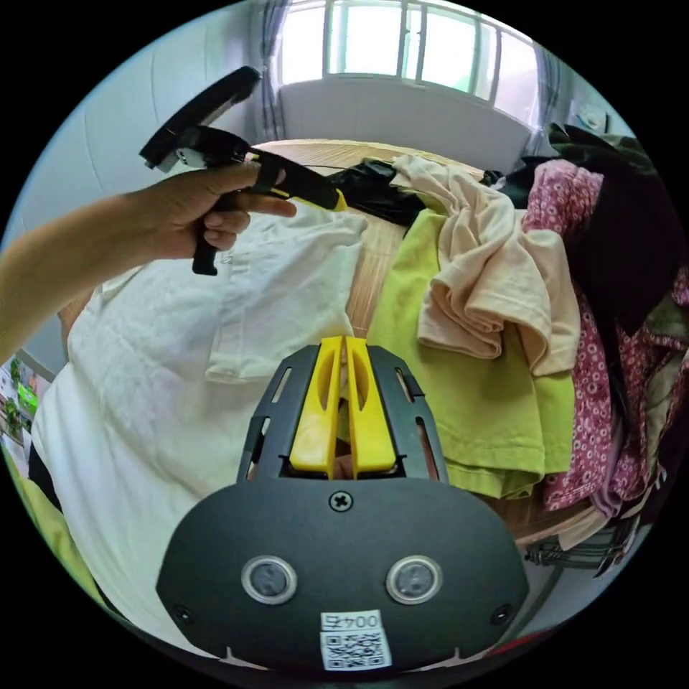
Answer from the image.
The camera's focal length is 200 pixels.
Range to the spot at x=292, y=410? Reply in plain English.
Close to 7.5 centimetres.
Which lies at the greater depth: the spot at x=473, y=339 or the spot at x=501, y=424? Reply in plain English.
the spot at x=473, y=339
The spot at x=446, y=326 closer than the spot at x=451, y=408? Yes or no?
No.
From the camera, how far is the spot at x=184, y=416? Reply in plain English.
Its depth is about 13.5 centimetres.
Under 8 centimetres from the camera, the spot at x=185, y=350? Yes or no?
No.
